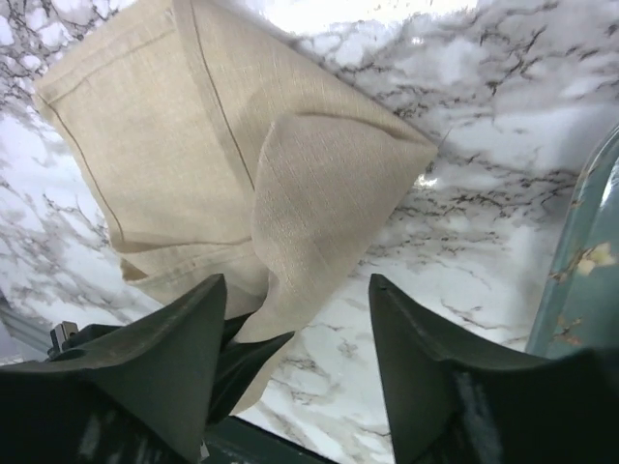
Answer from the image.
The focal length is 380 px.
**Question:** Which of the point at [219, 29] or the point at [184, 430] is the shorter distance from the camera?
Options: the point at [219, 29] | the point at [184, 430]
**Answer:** the point at [184, 430]

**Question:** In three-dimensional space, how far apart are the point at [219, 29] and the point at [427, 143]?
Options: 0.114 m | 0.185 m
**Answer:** 0.114 m

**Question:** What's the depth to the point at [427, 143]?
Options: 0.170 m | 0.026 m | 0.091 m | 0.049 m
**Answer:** 0.170 m

